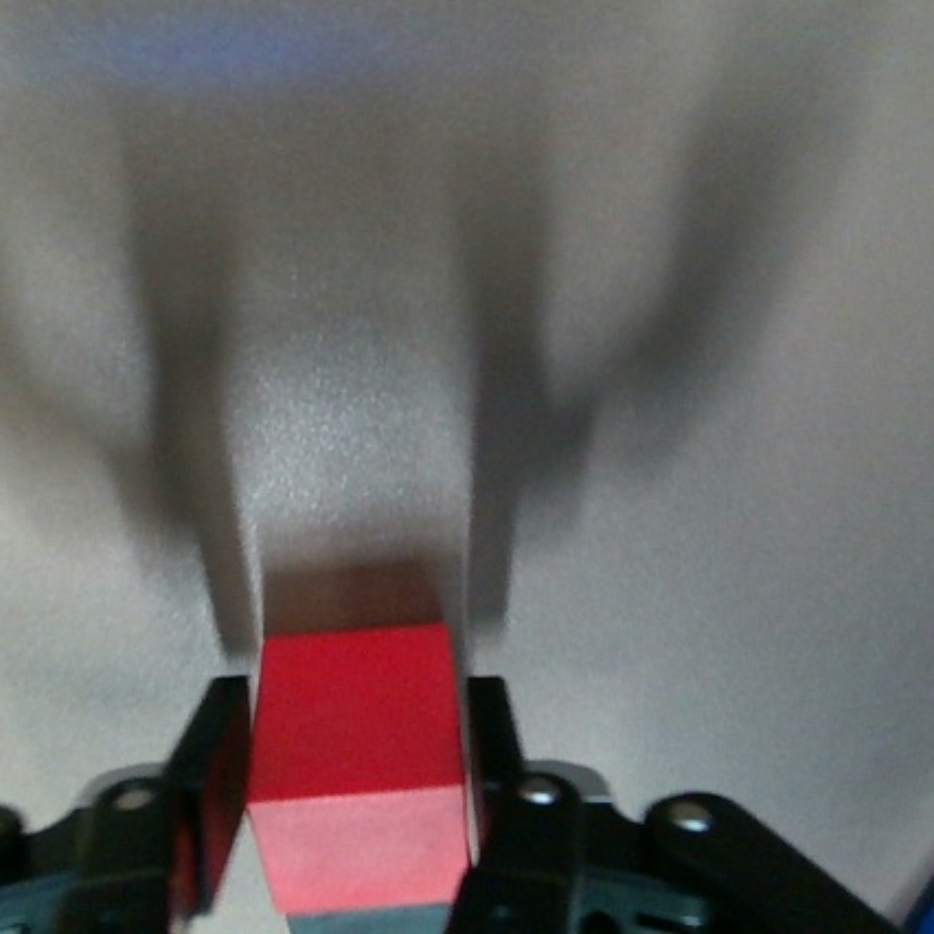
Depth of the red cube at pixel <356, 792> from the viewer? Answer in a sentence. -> Measured from the camera, the red cube at pixel <356, 792> is 131 millimeters away.
